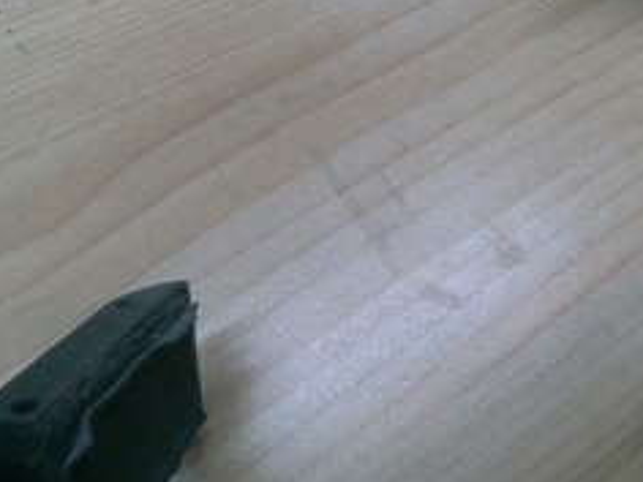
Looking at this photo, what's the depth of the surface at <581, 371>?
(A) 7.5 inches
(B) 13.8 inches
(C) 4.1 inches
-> C
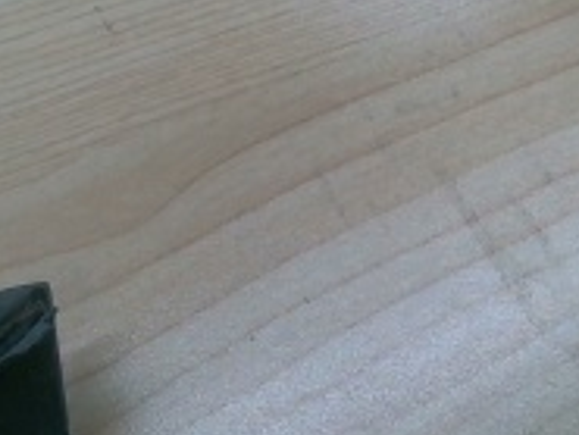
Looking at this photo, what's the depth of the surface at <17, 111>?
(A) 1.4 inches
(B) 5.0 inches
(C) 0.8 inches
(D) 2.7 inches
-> B
